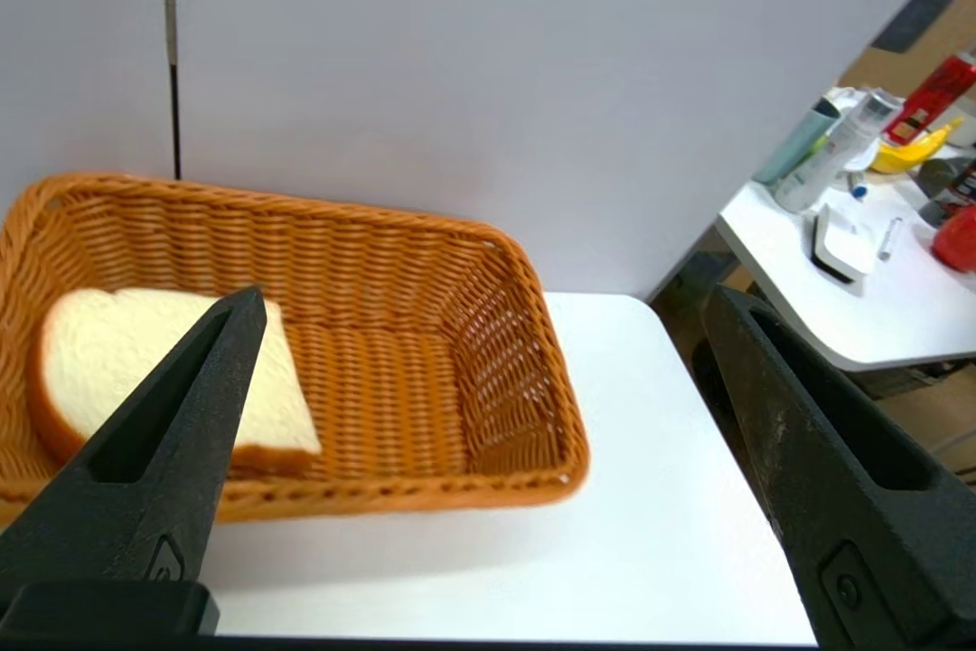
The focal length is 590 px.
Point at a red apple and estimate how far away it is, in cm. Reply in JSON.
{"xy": [970, 239], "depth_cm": 74.6}
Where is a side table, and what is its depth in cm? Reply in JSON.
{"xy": [870, 306], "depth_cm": 64.8}
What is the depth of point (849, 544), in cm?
7.4
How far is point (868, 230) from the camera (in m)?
0.698
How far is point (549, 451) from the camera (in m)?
0.311
